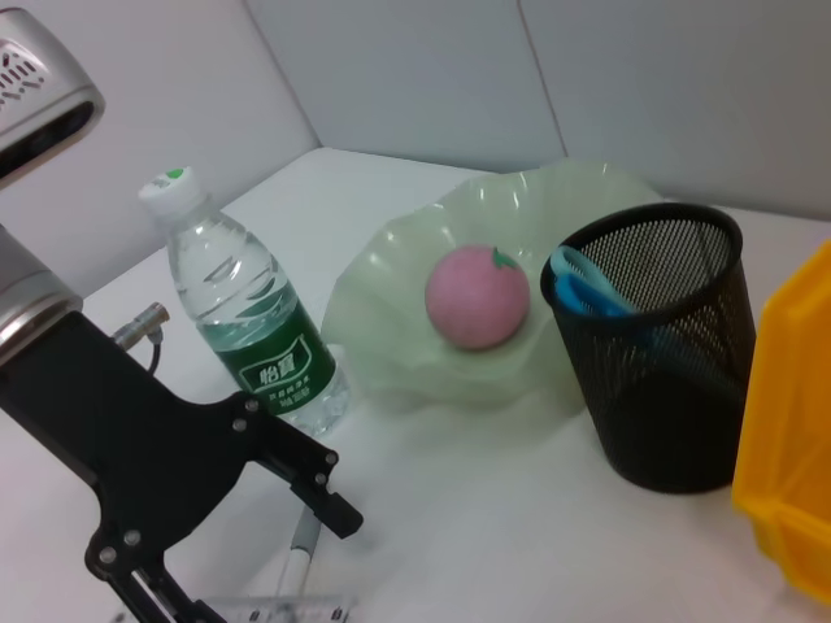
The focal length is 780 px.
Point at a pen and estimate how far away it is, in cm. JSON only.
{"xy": [301, 557], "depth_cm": 39.8}
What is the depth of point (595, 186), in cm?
50.5
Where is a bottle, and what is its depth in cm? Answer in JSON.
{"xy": [248, 313], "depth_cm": 43.6}
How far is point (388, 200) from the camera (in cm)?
73.7
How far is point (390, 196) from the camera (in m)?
0.741
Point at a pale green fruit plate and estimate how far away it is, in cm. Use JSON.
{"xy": [391, 260], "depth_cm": 54.1}
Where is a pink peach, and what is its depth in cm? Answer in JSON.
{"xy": [477, 296], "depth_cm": 46.1}
